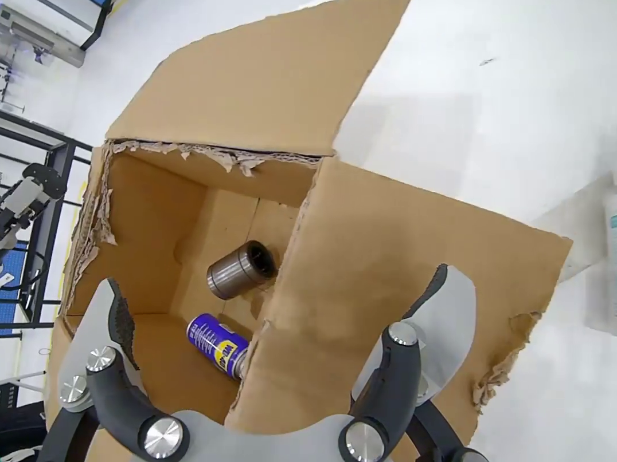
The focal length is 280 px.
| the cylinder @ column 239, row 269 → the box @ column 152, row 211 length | 6.4 in |
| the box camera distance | 15.1 in |
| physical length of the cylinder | 3.4 in |
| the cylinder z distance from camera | 12.4 in |
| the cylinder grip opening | 1.9 in |
